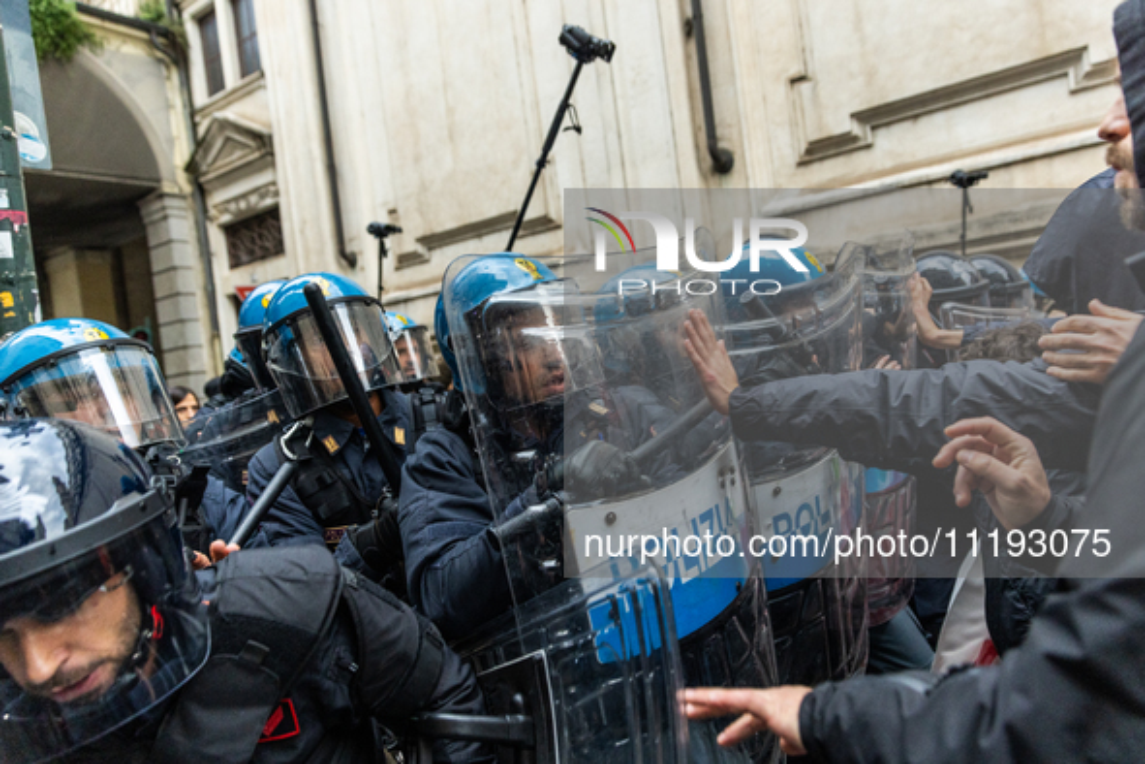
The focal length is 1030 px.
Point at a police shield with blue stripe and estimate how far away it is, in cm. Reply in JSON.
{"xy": [803, 474], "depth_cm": 198.2}
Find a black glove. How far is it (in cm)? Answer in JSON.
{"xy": [595, 472], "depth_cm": 177.8}
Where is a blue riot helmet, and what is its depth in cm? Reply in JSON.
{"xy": [518, 336], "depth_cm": 193.9}
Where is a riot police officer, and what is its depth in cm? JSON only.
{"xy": [512, 439], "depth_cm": 192.7}
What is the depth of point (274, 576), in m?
1.809
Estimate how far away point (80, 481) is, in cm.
165.3
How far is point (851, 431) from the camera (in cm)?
192.6
